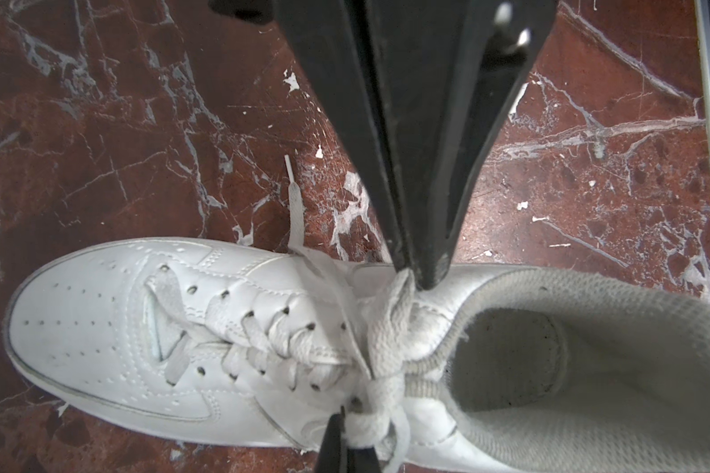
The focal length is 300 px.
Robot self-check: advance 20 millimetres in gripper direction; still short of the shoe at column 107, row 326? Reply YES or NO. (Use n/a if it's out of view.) YES
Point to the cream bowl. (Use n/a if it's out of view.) n/a
